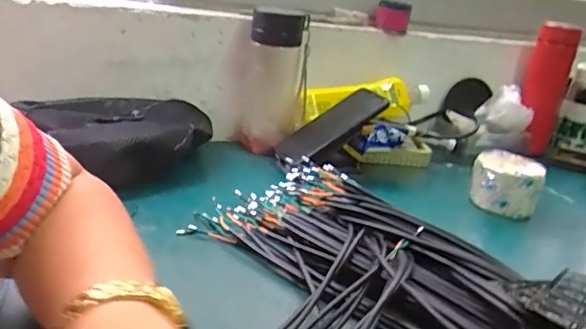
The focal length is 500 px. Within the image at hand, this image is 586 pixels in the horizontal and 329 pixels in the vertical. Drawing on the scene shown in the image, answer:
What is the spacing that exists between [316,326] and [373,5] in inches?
23.51

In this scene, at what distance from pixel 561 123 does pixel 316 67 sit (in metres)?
0.448

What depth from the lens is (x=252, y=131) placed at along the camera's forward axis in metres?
0.785

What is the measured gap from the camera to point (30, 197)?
0.291 m

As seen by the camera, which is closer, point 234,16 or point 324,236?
point 324,236

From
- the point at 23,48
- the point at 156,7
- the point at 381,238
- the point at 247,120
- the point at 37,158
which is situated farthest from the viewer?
the point at 247,120

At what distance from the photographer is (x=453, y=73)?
813 millimetres

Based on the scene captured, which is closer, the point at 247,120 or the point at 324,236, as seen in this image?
the point at 324,236

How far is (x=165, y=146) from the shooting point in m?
0.626

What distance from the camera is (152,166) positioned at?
594 mm

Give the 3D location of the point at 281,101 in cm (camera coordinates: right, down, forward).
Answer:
(-1.8, -9.6, 76.0)

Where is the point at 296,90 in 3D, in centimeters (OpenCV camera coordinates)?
(0.5, -10.9, 73.9)

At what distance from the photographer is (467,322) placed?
38.5 cm

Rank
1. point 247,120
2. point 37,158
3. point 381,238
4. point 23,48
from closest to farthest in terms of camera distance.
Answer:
point 37,158, point 381,238, point 23,48, point 247,120

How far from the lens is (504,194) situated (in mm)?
614

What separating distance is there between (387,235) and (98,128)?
0.358 m

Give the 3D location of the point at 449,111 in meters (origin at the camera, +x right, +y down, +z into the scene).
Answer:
(0.255, -0.086, 0.818)

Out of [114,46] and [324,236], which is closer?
[324,236]

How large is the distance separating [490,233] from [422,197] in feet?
0.431

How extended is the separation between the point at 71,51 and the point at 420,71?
502 millimetres

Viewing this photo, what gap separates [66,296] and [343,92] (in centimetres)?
54.7

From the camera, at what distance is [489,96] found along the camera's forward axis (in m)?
0.867

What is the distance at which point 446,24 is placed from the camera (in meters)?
0.833
